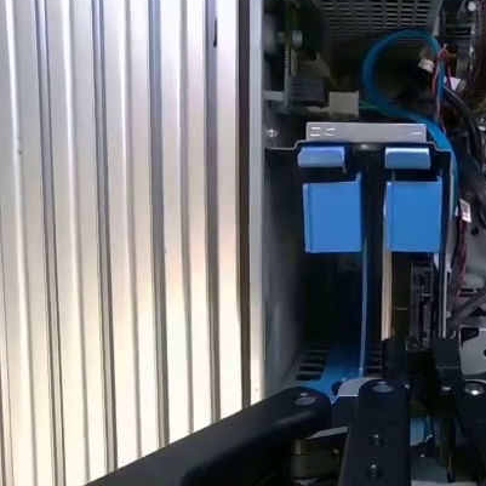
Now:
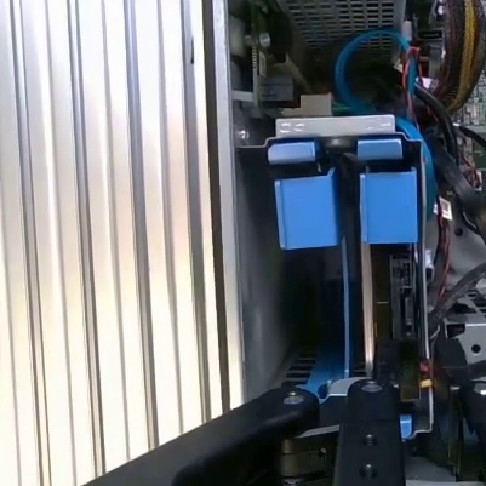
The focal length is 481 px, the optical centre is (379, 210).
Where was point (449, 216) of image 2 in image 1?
[468, 218]
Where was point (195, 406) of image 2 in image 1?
[205, 387]
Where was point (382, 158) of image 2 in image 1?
[411, 167]
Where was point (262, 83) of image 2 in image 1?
[293, 82]
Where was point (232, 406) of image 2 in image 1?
[251, 403]
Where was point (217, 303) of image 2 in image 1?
[241, 303]
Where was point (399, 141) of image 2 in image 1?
[427, 150]
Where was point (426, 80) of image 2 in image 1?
[453, 81]
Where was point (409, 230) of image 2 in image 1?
[432, 239]
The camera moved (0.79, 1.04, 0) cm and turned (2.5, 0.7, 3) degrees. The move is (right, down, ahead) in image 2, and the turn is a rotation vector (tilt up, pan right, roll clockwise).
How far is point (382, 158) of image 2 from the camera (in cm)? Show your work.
Same point in image 1: (411, 167)
Lens distortion: small
With the camera's turn undone = (411, 167) rotated by (-2.5, -0.7, -3) degrees = (403, 187)
Shift in y = 187 - 158 = 29 px
Pixels from centre = 187 - 210 = -23 px
Depth = (focal length × move down - pixels from centre × move ahead) / shift = (481 × 1.04 - (-23) × 0) / 29 = (500.24 - 0) / 29 = 500.24 / 29 = 17.2 cm
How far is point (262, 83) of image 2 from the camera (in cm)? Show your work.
Same point in image 1: (293, 82)
Lens distortion: small
With the camera's turn undone = (293, 82) rotated by (-2.5, -0.7, -3) degrees = (282, 109)
Shift in y = 109 - 83 = 26 px
Pixels from centre = 109 - 210 = -101 px
Depth = (focal length × move down - pixels from centre × move ahead) / shift = (481 × 1.04 - (-101) × 0) / 26 = (500.24 - 0) / 26 = 500.24 / 26 = 19.2 cm
